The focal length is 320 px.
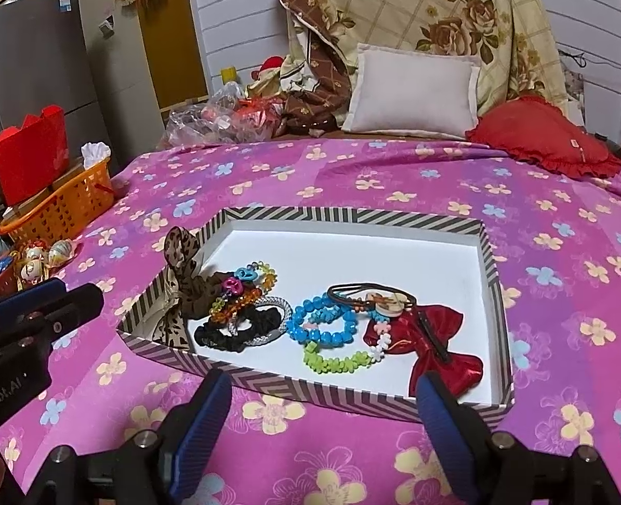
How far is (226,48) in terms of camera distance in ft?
3.745

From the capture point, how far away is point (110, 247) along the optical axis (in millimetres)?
480

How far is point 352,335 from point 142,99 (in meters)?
1.753

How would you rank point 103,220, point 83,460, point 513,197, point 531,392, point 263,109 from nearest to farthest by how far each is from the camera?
point 83,460
point 531,392
point 513,197
point 103,220
point 263,109

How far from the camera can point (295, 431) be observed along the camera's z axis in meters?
0.195

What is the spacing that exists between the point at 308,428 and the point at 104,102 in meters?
2.083

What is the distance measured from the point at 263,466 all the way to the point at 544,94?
113.9 cm

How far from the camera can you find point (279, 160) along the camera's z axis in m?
0.678

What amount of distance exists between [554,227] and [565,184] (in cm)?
20.8

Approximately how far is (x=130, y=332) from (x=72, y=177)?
0.532 metres

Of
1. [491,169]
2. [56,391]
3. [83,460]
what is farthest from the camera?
[491,169]

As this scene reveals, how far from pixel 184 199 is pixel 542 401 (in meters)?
0.627

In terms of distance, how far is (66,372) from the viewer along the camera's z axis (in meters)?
0.261

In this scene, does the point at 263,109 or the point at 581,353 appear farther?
the point at 263,109

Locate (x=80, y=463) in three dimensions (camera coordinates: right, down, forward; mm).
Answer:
(-66, 56, 56)

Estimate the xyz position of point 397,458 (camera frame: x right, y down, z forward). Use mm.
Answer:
(55, 130, 166)

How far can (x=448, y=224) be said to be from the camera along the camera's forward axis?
330 millimetres

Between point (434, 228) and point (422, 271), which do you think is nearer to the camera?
point (422, 271)

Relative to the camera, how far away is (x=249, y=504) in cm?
15.2

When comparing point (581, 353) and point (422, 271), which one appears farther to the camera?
point (422, 271)

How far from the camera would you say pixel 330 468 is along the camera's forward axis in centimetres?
16.8

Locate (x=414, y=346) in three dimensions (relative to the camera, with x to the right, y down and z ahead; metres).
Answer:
(0.081, 0.071, 0.228)

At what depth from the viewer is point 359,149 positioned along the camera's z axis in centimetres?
64.0
